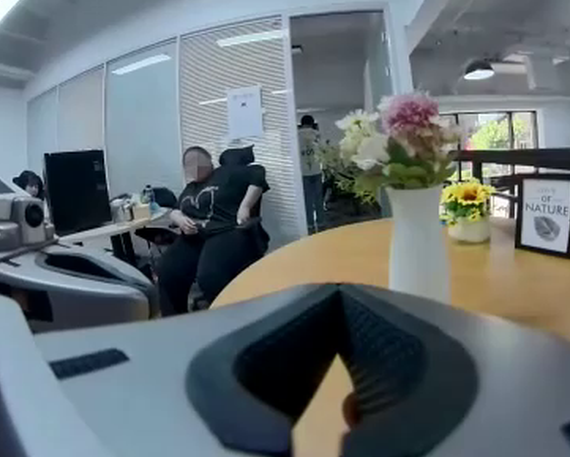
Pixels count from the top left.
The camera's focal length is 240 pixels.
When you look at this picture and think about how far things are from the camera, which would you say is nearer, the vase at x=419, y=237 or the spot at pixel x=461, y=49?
vase at x=419, y=237
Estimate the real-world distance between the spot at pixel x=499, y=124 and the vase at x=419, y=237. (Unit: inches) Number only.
211
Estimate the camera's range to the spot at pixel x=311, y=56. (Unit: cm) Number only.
299
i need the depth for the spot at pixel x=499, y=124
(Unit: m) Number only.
3.17
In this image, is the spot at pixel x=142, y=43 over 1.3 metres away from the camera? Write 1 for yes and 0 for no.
1
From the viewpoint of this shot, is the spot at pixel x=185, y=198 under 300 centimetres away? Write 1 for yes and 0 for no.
1
